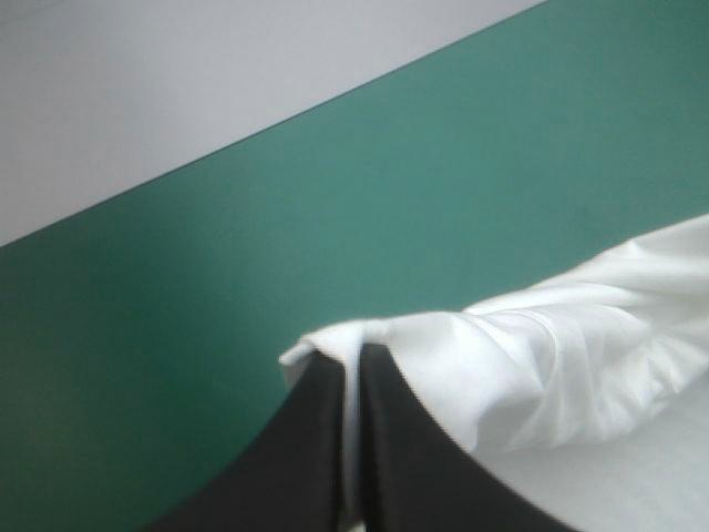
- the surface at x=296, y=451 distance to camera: 7.6 cm.
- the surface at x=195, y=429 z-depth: 44.8 cm.
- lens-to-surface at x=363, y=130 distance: 59.3 cm.
